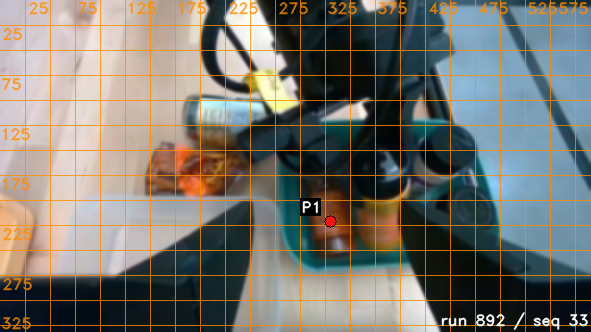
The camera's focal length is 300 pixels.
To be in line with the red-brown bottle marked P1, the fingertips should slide 1.0 inches right.
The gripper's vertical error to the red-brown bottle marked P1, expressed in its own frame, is 4.2 inches down.
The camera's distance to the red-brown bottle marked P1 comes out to 12.1 inches.
